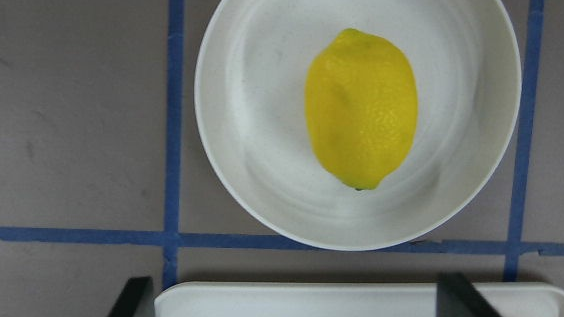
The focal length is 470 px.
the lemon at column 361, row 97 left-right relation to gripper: Right
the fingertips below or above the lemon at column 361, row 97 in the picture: Below
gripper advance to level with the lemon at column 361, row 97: 8.7 cm
